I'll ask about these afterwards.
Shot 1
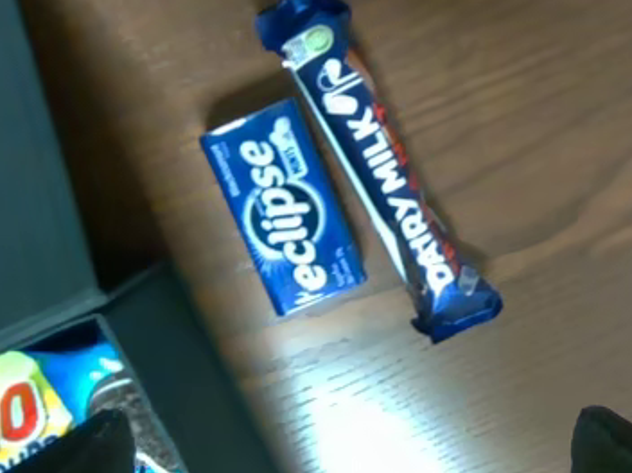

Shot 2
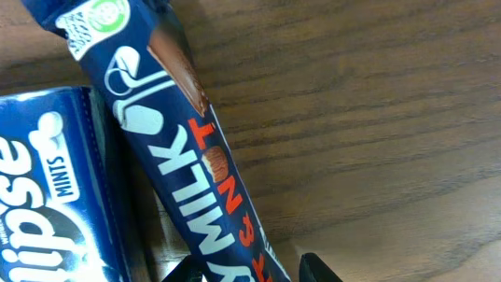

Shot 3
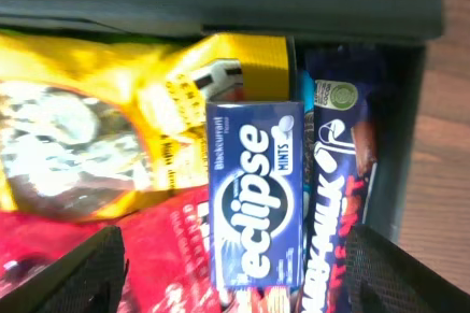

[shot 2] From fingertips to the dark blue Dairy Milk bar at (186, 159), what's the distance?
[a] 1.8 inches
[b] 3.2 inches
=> [a] 1.8 inches
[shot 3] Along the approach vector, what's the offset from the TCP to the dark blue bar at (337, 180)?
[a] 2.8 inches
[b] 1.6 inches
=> [b] 1.6 inches
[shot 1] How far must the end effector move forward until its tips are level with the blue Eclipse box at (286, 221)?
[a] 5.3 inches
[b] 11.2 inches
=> [a] 5.3 inches
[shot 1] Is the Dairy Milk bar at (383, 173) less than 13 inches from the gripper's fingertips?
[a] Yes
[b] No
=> [a] Yes
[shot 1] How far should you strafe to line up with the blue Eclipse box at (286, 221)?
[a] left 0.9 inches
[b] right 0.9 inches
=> [a] left 0.9 inches
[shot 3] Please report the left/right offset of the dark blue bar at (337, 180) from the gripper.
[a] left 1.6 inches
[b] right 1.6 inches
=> [b] right 1.6 inches
